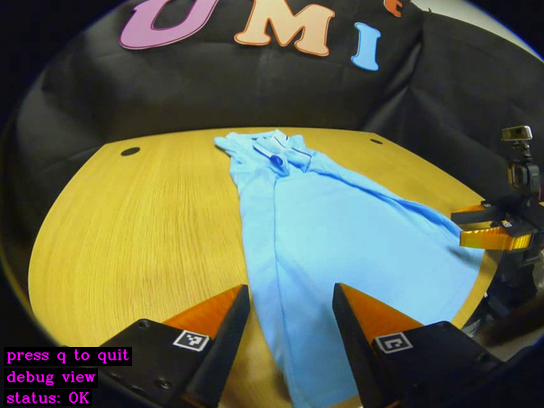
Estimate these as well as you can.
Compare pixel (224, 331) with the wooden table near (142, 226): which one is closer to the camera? pixel (224, 331)
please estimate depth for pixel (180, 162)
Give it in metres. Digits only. 0.375
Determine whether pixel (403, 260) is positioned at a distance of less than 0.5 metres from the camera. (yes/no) yes
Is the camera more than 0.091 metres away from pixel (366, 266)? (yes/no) yes
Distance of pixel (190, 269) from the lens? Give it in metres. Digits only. 0.182
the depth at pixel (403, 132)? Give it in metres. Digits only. 0.832
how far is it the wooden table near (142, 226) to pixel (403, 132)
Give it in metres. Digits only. 1.123
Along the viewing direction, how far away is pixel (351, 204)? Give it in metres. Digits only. 0.288
